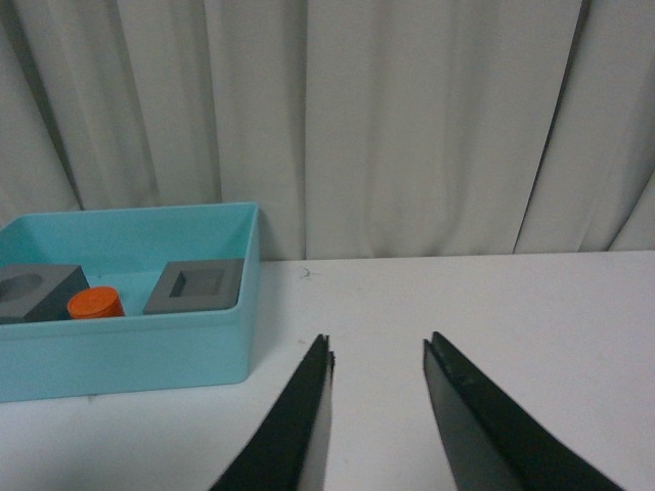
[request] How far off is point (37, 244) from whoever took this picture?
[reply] 556 millimetres
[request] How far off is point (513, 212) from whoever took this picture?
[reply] 580 millimetres
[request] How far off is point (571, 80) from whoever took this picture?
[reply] 473 millimetres
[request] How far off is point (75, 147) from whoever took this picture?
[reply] 527 millimetres
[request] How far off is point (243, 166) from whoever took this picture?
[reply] 533 millimetres
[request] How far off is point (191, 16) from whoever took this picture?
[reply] 442 millimetres
